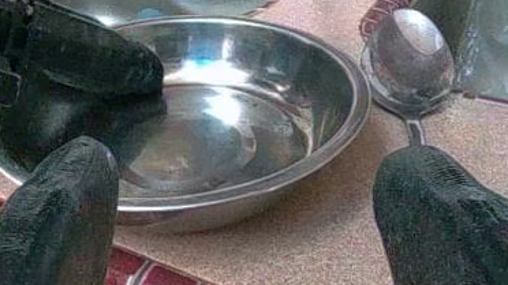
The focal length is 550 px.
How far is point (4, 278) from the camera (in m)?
0.062
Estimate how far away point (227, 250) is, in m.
0.180
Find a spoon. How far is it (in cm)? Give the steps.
Position in the image: (407, 60)
Opposite edges: (377, 103), (447, 44)
Span in pixels = √((447 − 377)² + (103 − 44)²) = 92 px
Actual span ≈ 4.1 cm
Depth = focal length × actual span ÷ span in pixels = 550 × 4.1 ÷ 92 = 24.5 cm
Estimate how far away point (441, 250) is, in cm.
7.6
